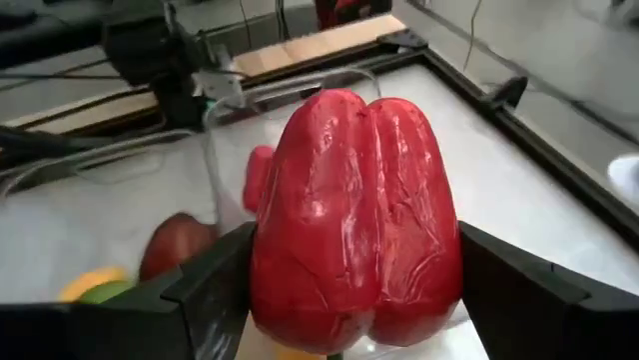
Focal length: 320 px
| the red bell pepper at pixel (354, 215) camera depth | 8 cm |
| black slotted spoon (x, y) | no black slotted spoon in this image |
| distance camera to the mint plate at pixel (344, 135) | not in this picture |
